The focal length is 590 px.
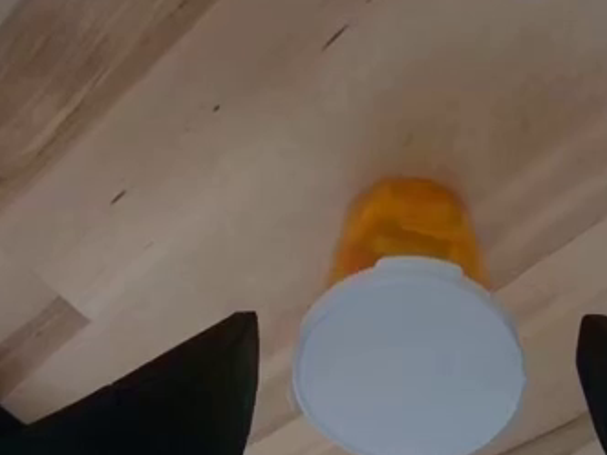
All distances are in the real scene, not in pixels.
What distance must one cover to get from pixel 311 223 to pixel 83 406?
108 millimetres

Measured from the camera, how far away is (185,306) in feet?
0.632

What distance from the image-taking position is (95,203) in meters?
0.183

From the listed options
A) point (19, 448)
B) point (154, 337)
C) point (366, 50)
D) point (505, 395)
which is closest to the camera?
point (19, 448)

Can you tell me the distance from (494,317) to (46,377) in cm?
16.9

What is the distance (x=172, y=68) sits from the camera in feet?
0.534

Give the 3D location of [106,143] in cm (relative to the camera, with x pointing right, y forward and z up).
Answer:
(-5.4, 17.4, 2.3)

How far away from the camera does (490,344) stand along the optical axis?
0.102 meters

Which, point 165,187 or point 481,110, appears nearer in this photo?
point 481,110

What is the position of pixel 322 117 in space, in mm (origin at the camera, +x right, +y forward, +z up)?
(6, 161, 30)

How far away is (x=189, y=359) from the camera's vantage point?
8.6cm

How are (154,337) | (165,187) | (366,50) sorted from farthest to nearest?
1. (154,337)
2. (165,187)
3. (366,50)

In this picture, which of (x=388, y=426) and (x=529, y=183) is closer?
(x=388, y=426)

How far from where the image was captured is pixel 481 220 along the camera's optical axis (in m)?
0.165

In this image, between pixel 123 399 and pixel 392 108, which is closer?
pixel 123 399

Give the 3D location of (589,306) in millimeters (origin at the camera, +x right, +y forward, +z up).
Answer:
(87, 170, -24)

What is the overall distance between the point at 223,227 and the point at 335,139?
0.043m

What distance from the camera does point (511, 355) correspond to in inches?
4.05

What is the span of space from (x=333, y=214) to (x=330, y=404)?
0.070m

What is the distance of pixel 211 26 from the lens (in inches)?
6.16

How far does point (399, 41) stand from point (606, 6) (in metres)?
0.051

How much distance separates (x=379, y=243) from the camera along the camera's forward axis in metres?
0.139
